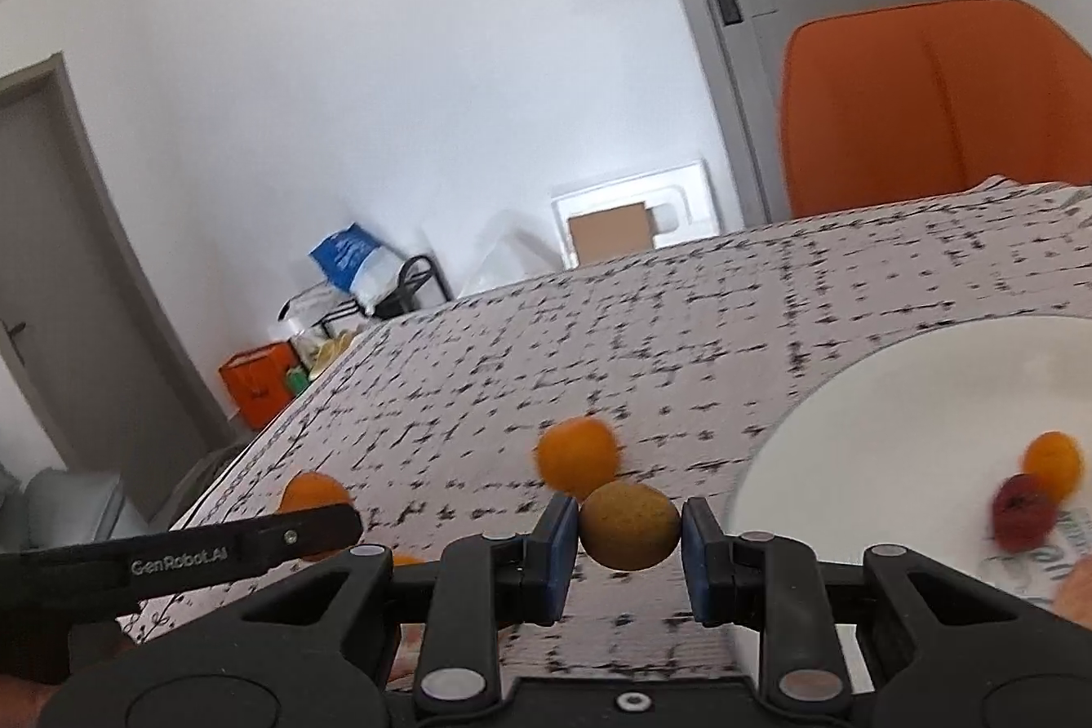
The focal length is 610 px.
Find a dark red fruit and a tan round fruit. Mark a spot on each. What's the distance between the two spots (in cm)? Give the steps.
Dark red fruit: pixel (1022, 508), depth ≈ 15.8 cm
Tan round fruit: pixel (627, 522), depth ≈ 12.6 cm
Difference across the image ≈ 12.2 cm
Depth difference = 15.8 − 12.6 = 3.2 cm
Distance = √(difference across the image² + depth difference²) = √(12.2² + 3.2²) = 12.6 cm
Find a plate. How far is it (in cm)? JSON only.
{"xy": [903, 449], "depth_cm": 20.9}
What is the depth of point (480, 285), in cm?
170.2
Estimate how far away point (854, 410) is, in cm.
21.6
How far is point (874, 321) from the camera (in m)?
0.311
